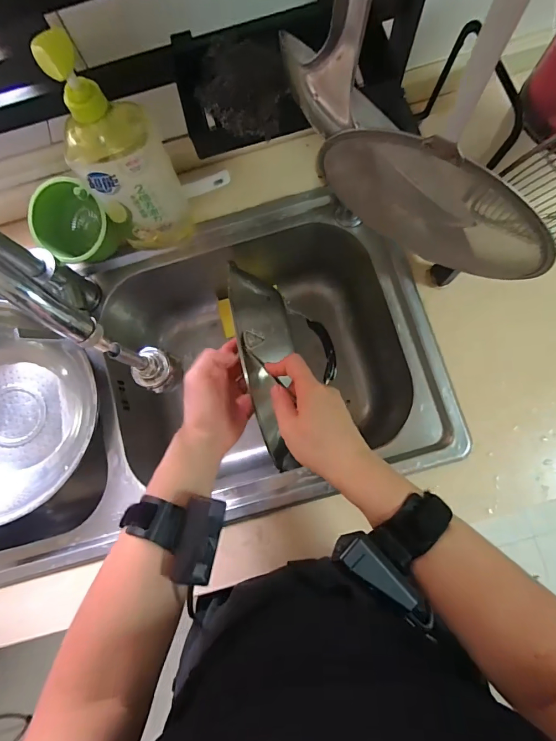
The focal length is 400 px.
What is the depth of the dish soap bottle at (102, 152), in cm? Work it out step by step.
Edges: (30, 42), (187, 238)
True size ~ 28.7 cm
Size in the image = sqrt((187 - 30)**2 + (238 - 42)**2) = 251 px
Depth = focal length * true size / size in the image = 400 * 28.7 / 251 = 45.7 cm
